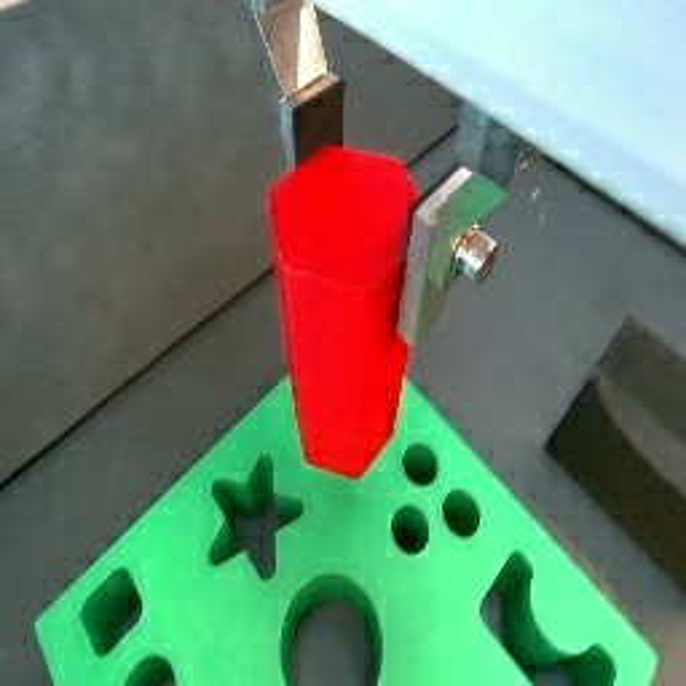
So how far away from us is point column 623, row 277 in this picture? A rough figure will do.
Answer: Approximately 401 millimetres.
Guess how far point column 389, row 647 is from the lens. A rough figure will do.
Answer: Estimated at 214 millimetres.
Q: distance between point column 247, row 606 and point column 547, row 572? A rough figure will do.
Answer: Best guess: 166 millimetres.
